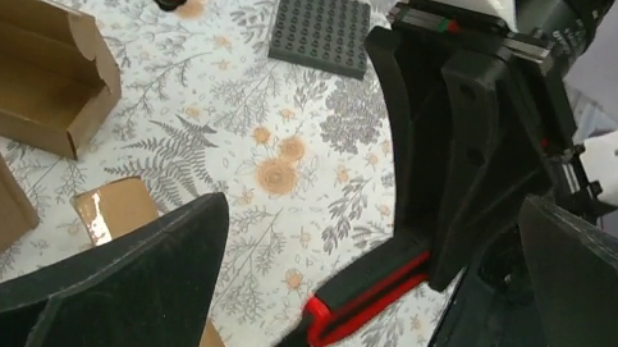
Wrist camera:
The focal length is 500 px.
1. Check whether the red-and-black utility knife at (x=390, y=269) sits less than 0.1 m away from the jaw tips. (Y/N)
Y
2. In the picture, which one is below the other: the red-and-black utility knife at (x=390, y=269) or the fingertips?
the red-and-black utility knife at (x=390, y=269)
